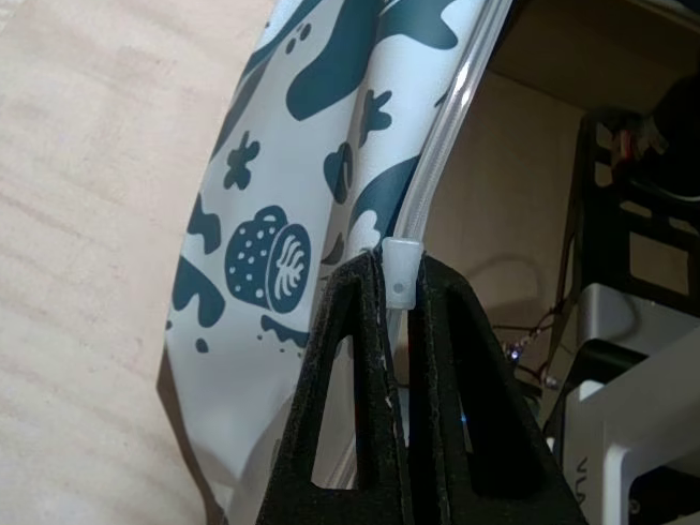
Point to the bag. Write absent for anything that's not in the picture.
(x=312, y=122)
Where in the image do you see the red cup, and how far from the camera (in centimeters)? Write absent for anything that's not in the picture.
absent
